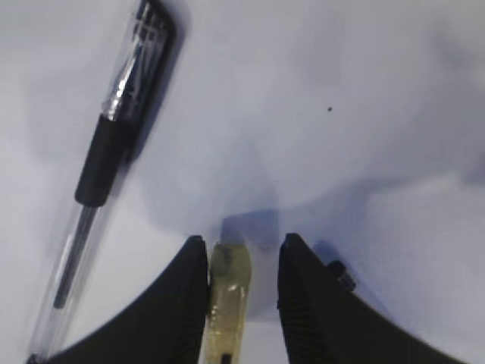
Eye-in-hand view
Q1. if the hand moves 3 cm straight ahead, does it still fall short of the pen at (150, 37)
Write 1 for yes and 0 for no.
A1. 0

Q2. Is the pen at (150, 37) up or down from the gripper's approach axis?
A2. up

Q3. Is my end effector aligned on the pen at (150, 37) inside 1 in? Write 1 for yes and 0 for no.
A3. 0

